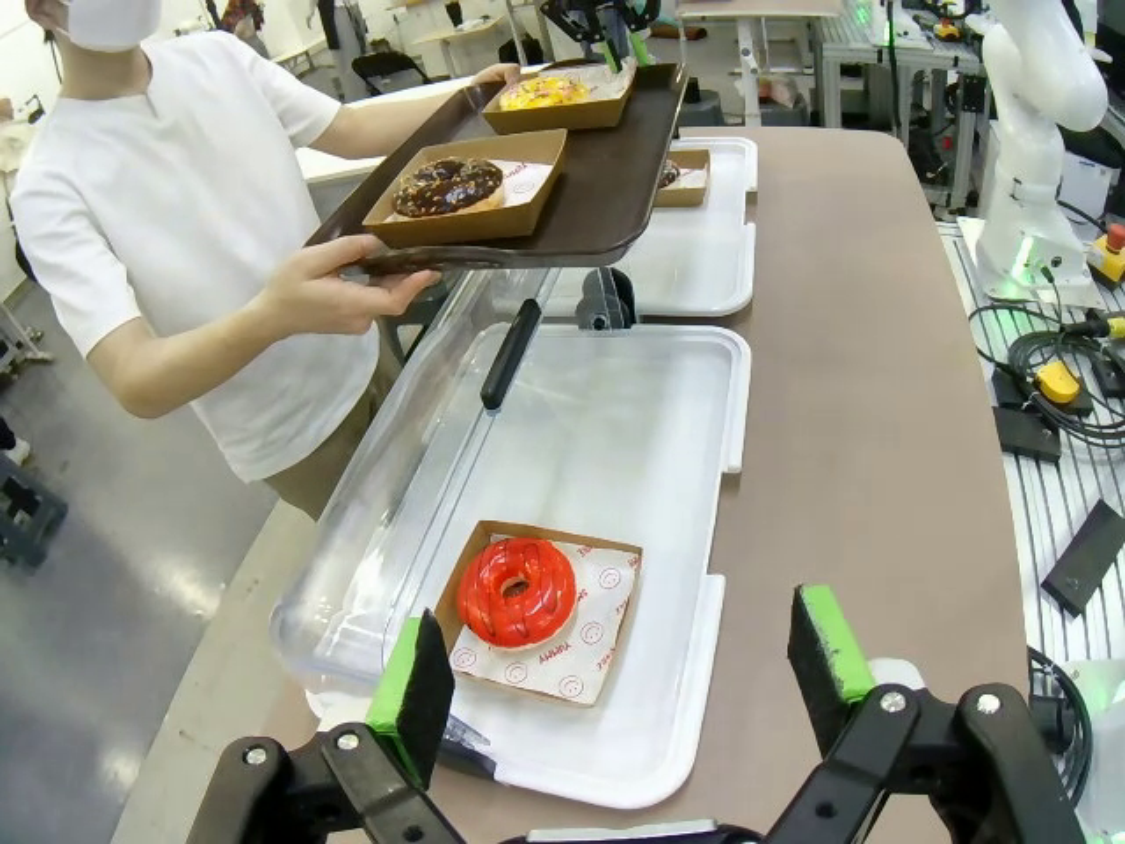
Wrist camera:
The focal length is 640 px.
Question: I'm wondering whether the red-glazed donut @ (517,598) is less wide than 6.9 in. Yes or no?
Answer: Yes

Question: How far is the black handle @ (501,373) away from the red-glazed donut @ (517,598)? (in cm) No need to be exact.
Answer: About 18 cm, straight-line.

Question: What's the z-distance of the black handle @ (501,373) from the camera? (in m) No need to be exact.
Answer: Roughly 0.39 m from the viewpoint.

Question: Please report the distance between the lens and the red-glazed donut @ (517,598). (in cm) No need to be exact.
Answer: The camera is 46 cm from the red-glazed donut @ (517,598).

